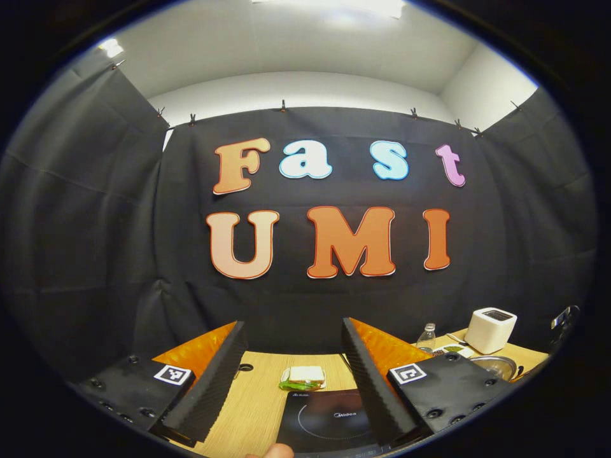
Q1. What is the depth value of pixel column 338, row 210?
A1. 86.3 cm.

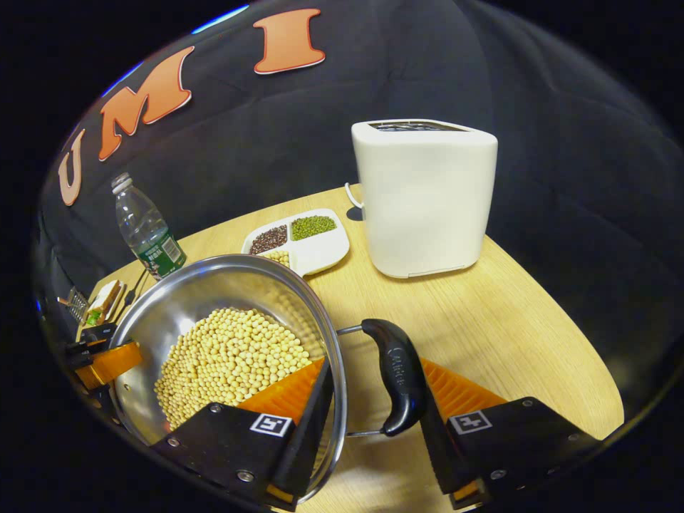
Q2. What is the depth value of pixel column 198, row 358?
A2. 18.8 cm.

